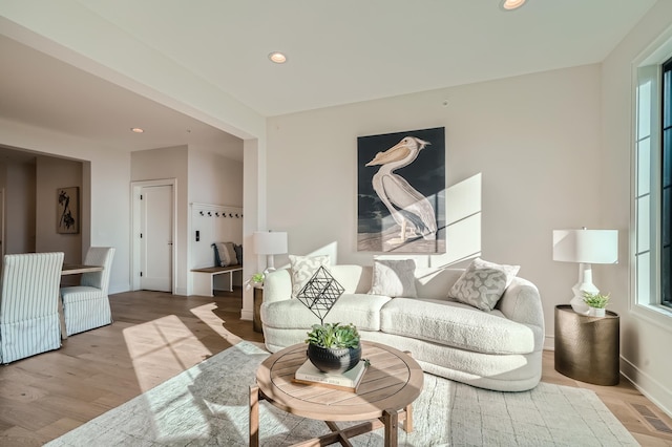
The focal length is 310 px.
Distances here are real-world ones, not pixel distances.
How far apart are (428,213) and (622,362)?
203cm

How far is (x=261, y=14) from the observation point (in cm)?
231

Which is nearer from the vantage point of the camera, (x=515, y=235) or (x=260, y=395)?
(x=260, y=395)

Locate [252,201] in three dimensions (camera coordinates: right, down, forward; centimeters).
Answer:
(-114, -29, 427)

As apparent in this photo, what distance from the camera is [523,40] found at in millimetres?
2641

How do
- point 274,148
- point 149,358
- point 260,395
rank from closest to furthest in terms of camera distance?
1. point 260,395
2. point 149,358
3. point 274,148

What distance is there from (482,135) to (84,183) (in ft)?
21.3

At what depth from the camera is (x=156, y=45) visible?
2.70m

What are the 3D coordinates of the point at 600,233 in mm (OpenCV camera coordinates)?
(2006, 76, 2379)

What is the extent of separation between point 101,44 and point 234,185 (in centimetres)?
472

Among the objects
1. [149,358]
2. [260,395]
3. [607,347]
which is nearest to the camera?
[260,395]

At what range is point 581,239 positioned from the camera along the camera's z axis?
241 centimetres

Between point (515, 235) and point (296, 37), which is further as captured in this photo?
point (515, 235)

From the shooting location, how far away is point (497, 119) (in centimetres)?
333

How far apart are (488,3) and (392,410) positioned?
8.65ft

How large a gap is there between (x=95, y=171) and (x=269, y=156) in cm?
361

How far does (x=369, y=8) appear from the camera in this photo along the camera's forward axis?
226 cm

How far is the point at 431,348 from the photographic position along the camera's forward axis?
8.21 ft

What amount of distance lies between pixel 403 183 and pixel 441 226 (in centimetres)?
65

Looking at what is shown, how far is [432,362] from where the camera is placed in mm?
2498

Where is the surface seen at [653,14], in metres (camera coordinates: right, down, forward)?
(2.25, -1.49, 2.22)

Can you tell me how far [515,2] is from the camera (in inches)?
86.3
